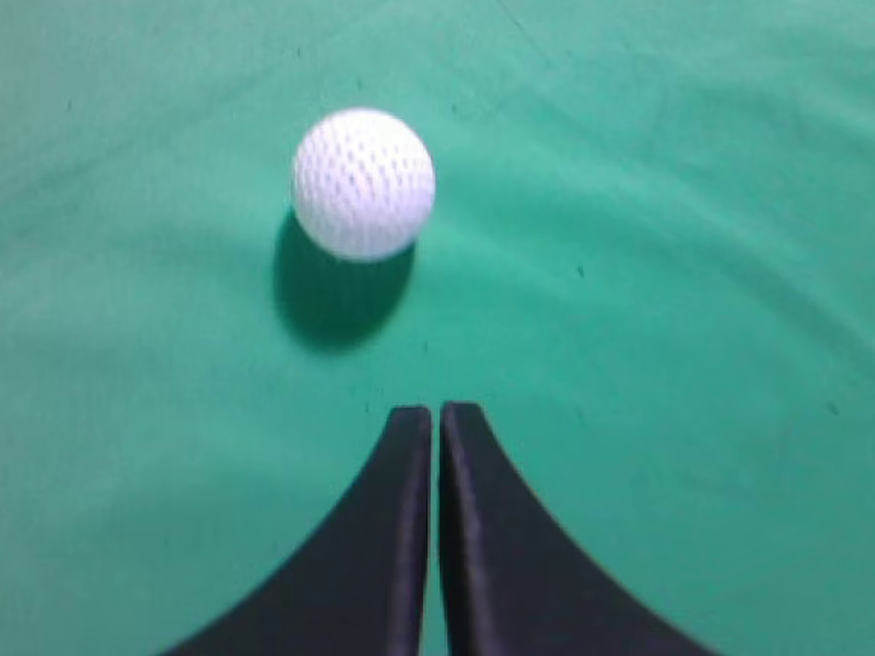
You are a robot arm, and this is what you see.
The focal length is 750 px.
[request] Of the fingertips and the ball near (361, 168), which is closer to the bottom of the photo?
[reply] the fingertips
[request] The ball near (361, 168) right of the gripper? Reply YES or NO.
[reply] NO
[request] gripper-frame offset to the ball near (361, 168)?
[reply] left 2.0 cm, then up 2.8 cm, then forward 8.5 cm
